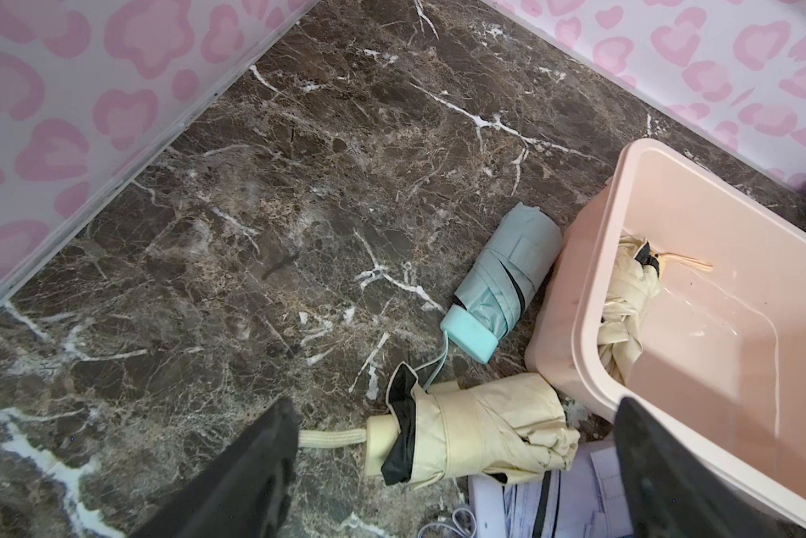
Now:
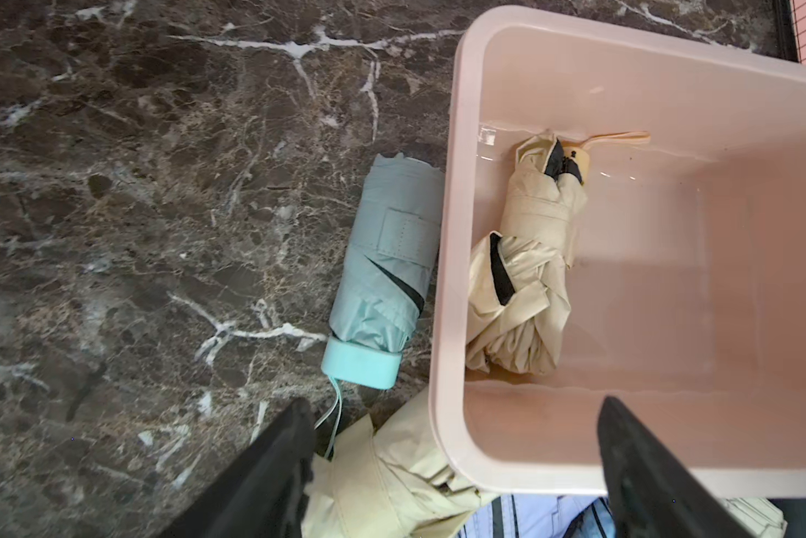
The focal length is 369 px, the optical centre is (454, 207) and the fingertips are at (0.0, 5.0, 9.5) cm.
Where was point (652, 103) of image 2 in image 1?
[722, 240]
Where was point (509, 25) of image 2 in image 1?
[656, 150]
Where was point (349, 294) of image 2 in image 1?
[478, 280]
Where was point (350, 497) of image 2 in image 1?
[453, 413]
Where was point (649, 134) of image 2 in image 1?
[712, 266]
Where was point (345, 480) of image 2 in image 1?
[448, 403]
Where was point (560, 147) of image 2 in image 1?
[647, 248]
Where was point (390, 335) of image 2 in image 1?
[498, 322]
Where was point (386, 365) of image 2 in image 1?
[490, 342]
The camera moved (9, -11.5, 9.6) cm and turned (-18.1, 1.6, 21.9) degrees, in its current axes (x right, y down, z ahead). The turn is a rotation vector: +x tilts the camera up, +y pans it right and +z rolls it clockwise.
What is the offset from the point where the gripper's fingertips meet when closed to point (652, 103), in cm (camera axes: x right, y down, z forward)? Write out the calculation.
In image 1: (722, 240)
Lens distortion: small, but non-square pixels can throw off triangulation
Depth by eye: about 24.7 cm
Right of the camera: about 13.3 cm
Down from the camera: about -6.5 cm
From the fingertips = (right, down, depth) - fingertips = (13.3, -6.5, 24.7) - (0.0, 5.0, 9.5) = (13.3, -11.5, 15.2) cm
Is that point where the fingertips would close? no
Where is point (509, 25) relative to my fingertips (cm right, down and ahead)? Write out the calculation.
In image 1: (656, 150)
Lens distortion: small
With the camera's turn undone = (656, 150) rotated by (18.1, -1.6, -21.9) degrees = (607, -58)
Disparity in x = 607 - 509 = 98 px
Pixels from centre = 607 - 454 = 153 px
Depth = (focal length * move right - pixels from centre * move ahead) / disparity = (369 * 9 - 153 * 9.6) / 98 = (3321 - 1468.8) / 98 = 1852.2 / 98 = 18.9 cm
Right of the camera: about 2.8 cm
Down from the camera: about -8.7 cm
From the fingertips = (right, down, depth) - fingertips = (2.8, -8.7, 18.9) - (0.0, 5.0, 9.5) = (2.8, -13.7, 9.4) cm
Is that point where the fingertips would close? no
